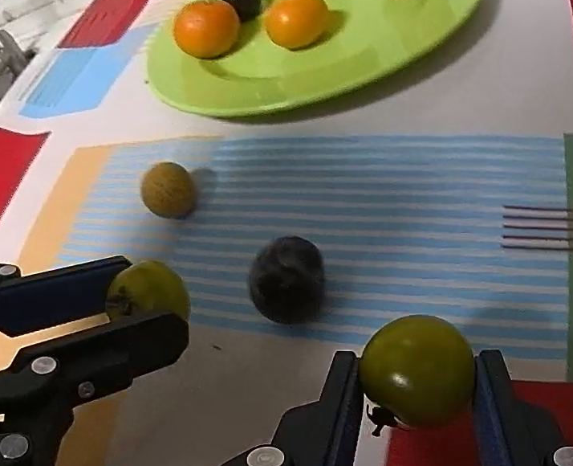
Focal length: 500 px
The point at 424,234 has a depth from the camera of 18.2 centimetres.
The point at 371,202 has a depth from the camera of 19.9 centimetres.
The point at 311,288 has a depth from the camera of 16.5 centimetres.
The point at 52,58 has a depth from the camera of 40.7 centimetres.
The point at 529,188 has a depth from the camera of 17.6 centimetres.
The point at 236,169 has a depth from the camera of 23.9 centimetres.
